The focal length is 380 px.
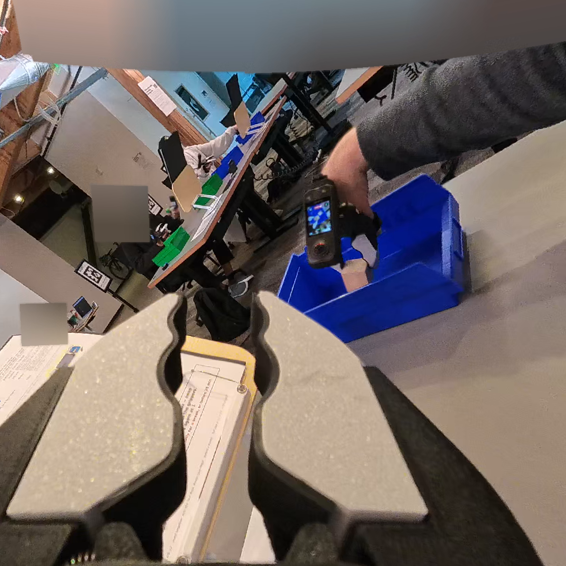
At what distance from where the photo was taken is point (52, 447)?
0.206 ft

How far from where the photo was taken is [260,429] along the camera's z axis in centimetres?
7.4

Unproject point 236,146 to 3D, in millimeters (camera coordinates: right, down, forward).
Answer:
(-443, -1176, 3516)

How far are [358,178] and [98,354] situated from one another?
53.2cm

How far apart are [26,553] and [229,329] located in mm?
2800

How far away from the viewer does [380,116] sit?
538 mm

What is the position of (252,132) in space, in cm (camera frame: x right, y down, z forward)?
(-33.3, -141.6, 388.9)

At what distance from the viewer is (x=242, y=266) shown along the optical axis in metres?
3.876

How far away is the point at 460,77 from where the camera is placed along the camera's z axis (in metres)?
0.475

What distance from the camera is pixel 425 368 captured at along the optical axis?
1.715ft

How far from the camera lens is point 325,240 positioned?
1.762 feet

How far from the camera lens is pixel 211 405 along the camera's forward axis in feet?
1.448

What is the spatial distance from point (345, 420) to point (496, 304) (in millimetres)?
510

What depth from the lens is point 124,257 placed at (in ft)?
10.730

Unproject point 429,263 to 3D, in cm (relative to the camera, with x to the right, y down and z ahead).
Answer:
(22.5, -2.5, 66.5)
